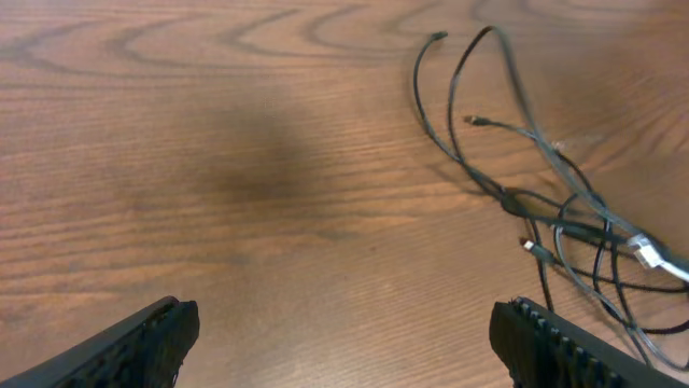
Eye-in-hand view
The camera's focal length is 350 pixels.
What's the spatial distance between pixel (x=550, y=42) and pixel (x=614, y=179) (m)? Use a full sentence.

The estimated distance from pixel (x=614, y=179) to pixel (x=550, y=42) is 0.214m.

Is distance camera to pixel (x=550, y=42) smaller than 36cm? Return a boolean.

False

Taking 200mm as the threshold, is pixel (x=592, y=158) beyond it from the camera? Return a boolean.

True

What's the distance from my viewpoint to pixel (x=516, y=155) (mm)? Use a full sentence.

Along the camera's viewing axis, pixel (x=516, y=155) is 407mm out.

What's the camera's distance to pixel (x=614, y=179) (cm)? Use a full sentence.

From where the picture was taken, pixel (x=614, y=179) is about 42.4cm away.

